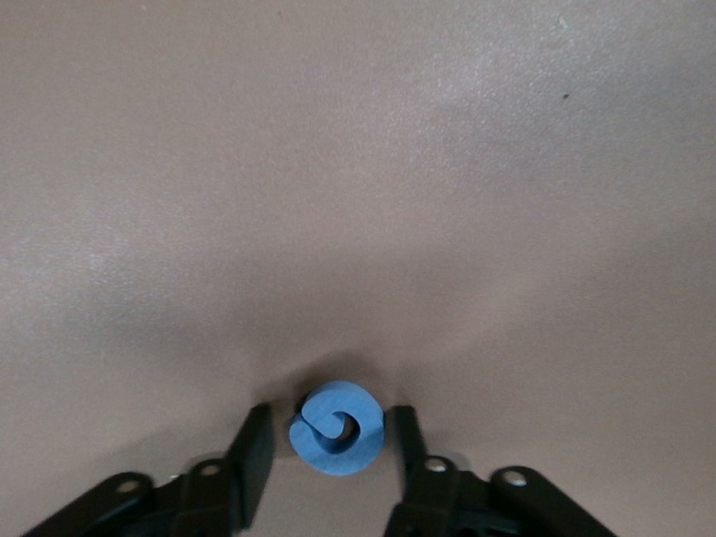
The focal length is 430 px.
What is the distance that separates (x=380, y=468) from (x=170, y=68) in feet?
0.511

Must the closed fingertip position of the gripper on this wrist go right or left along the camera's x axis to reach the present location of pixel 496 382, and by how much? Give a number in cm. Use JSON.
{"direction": "right", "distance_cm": 5.9}

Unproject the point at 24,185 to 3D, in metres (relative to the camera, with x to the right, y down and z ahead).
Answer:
(-0.114, -0.029, 0.146)

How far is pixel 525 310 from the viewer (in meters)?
0.148

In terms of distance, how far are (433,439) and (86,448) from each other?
0.130 m

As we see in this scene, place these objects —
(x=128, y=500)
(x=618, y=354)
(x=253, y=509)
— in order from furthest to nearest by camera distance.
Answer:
(x=618, y=354), (x=253, y=509), (x=128, y=500)

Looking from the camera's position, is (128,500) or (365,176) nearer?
(128,500)

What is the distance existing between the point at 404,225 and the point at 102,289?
0.108m

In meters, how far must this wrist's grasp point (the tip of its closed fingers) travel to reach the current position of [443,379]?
0.047

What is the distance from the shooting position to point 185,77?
13.9 centimetres

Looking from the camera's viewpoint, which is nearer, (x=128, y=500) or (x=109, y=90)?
(x=128, y=500)

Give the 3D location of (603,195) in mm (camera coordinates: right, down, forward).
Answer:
(80, -25, 142)

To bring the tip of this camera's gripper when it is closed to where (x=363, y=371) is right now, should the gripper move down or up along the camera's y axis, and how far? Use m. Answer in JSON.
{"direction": "up", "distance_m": 0.024}

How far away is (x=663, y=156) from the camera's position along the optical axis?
0.456ft

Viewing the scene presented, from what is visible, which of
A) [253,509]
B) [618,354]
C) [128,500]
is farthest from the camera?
[618,354]

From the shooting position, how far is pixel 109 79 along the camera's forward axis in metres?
0.140

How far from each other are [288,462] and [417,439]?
0.056m

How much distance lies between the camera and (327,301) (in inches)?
5.88

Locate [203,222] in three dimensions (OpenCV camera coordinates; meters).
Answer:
(-0.053, -0.016, 0.146)

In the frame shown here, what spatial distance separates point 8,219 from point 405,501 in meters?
0.157

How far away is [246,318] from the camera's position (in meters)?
0.151

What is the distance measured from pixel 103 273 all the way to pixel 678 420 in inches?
8.26

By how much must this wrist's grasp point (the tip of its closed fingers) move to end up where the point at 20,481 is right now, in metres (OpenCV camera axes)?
(-0.119, 0.021, 0.000)

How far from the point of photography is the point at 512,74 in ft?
0.448

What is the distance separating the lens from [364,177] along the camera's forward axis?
143 mm

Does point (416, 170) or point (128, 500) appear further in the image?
point (416, 170)

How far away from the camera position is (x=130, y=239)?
14.8 cm
